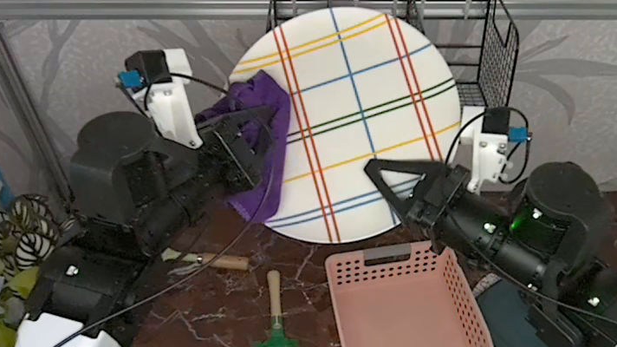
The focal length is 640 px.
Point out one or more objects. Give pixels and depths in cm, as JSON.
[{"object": "pink plastic basket", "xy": [414, 337], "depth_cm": 100.2}]
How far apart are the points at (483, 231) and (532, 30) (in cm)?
59.0
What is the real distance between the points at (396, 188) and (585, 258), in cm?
19.7
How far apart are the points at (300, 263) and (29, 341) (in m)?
0.684
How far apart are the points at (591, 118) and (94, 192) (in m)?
0.957
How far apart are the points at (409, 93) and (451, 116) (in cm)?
5.0
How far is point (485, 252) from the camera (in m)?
0.571
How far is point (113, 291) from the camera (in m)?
0.469
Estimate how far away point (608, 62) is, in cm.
106.8
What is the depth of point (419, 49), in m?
0.651
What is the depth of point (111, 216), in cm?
47.3
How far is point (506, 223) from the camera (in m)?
0.576
